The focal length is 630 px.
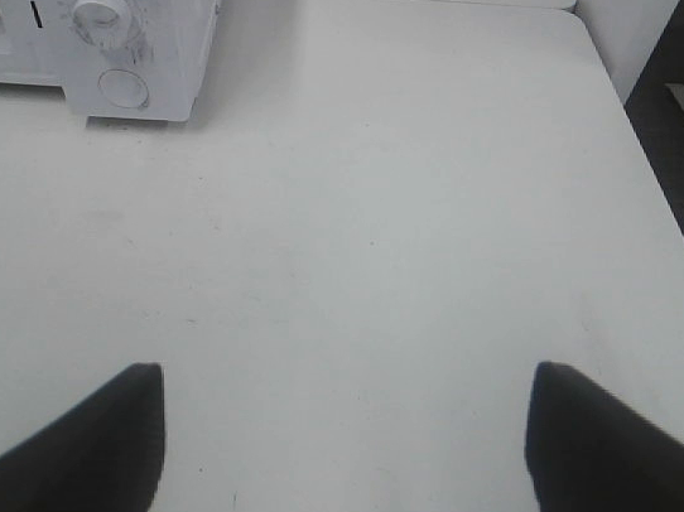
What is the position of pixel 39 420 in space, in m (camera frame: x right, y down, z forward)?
(-0.171, 0.093, 0.364)

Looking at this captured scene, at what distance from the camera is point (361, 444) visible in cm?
36.4

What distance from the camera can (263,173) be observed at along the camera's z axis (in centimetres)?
50.1

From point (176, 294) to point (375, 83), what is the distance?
0.286 metres

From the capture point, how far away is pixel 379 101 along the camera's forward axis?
57.0 centimetres

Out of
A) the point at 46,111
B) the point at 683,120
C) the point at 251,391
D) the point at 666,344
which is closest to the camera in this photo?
the point at 251,391

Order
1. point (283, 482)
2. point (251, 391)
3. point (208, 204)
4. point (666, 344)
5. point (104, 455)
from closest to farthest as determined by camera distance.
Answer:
point (104, 455) → point (283, 482) → point (251, 391) → point (666, 344) → point (208, 204)

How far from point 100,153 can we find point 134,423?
0.445 meters

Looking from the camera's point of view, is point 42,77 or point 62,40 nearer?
point 62,40

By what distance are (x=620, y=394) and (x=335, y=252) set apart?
207 mm

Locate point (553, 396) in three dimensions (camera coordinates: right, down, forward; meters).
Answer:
(0.037, 0.024, 0.110)

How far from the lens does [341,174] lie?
19.90 inches

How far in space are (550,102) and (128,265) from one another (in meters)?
0.403

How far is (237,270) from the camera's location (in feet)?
1.439

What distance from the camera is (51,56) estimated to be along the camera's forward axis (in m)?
0.471

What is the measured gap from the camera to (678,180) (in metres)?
1.632

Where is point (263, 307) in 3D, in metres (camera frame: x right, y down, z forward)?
(-0.052, 0.034, 0.420)

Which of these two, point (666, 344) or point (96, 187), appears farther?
point (96, 187)

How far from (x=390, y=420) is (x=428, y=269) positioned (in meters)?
0.120

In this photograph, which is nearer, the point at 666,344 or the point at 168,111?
the point at 666,344

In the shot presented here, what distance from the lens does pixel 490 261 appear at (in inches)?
18.02

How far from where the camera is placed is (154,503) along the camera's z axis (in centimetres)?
33.9

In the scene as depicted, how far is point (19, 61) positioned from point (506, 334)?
41.2cm
